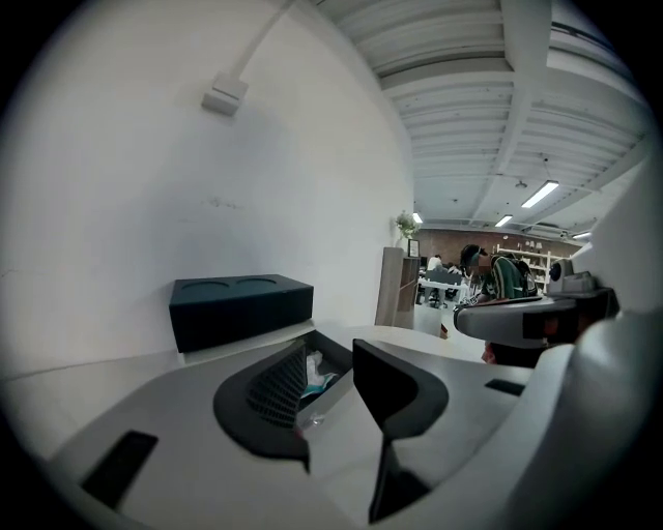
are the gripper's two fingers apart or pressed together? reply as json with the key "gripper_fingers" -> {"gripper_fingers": "apart"}
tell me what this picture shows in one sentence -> a fisheye view from a gripper over a white surface by a white wall, with a black box and an open dark container in front and a bright, busy workspace in the background.
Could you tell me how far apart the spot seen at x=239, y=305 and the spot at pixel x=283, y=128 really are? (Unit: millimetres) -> 475 mm.
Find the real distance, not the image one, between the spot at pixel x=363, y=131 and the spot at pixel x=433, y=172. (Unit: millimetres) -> 2611 mm.
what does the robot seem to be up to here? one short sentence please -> it seems to be reaching its gripper toward an open dark container with some small items in it.
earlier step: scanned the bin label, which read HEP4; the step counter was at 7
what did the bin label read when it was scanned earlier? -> it read HEP4
